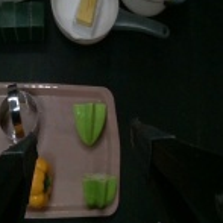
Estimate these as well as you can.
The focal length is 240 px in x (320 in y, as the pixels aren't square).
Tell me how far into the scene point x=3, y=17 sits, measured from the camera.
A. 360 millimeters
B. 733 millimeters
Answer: A. 360 millimeters
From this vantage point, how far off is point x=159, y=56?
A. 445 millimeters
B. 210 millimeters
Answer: A. 445 millimeters
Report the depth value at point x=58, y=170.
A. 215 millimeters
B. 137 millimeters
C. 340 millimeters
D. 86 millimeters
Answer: C. 340 millimeters
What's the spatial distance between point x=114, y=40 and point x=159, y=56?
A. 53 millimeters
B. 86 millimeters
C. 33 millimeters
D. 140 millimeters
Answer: B. 86 millimeters
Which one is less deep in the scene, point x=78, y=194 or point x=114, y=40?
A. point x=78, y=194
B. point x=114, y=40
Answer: A. point x=78, y=194
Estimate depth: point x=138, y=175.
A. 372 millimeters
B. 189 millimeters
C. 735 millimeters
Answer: A. 372 millimeters
